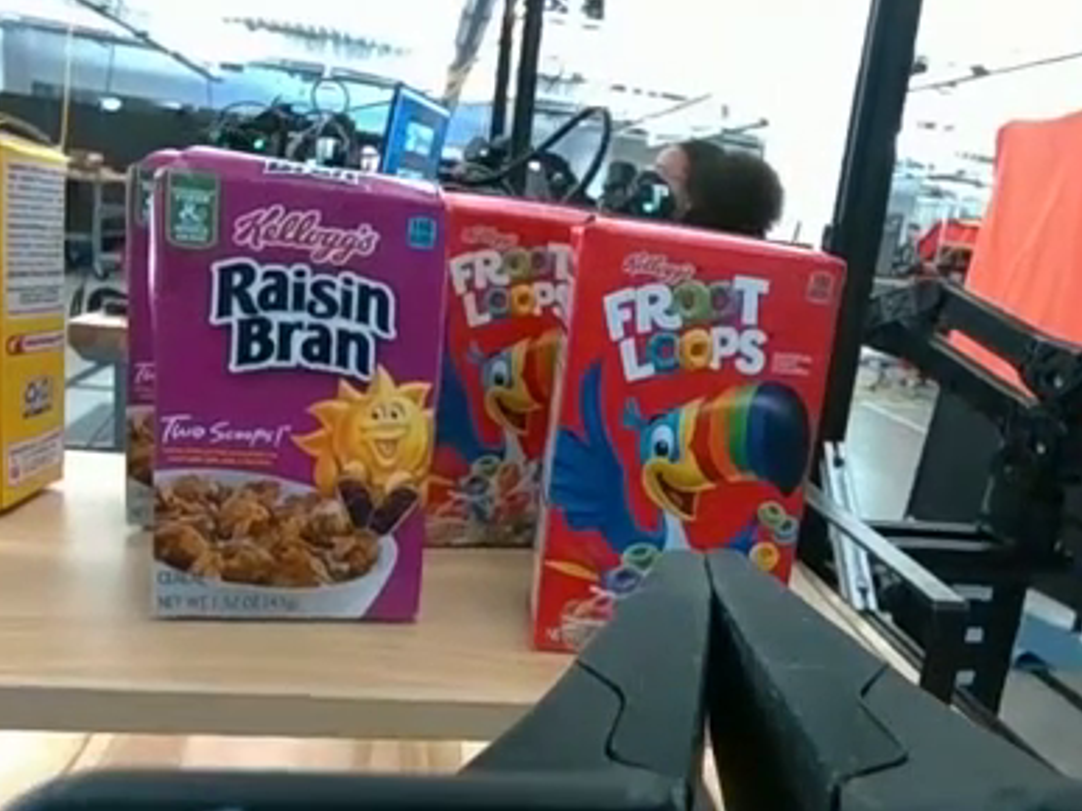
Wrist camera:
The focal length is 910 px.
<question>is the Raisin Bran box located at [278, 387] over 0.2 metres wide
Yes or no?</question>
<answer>No.</answer>
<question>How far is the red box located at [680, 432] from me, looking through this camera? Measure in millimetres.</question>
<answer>Somewhere near 257 millimetres.</answer>
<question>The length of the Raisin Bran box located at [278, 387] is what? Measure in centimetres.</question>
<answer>Probably 12.8 centimetres.</answer>
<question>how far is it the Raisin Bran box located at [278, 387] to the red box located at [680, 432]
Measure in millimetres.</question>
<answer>112 millimetres</answer>
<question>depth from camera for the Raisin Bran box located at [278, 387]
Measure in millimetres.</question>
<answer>About 249 millimetres.</answer>
